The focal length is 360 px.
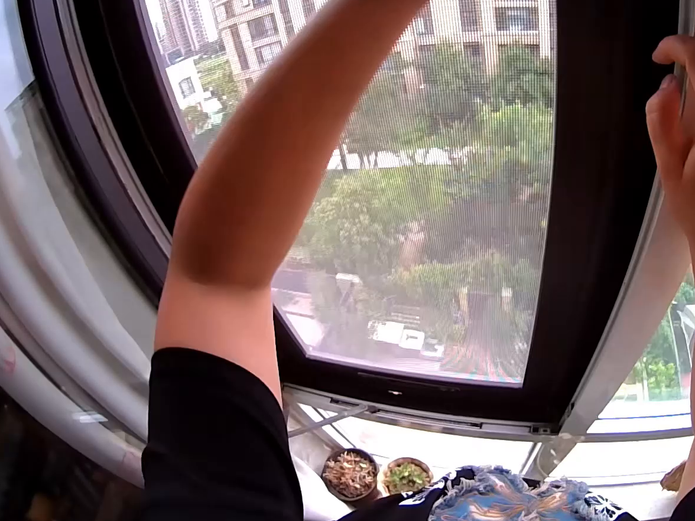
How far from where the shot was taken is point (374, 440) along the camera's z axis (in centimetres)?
116.1

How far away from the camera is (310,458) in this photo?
0.896 metres

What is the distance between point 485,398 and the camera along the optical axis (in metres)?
0.563

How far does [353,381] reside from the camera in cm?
73.7

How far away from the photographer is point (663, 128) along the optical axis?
0.437 ft

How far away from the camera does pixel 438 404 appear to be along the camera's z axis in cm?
61.6
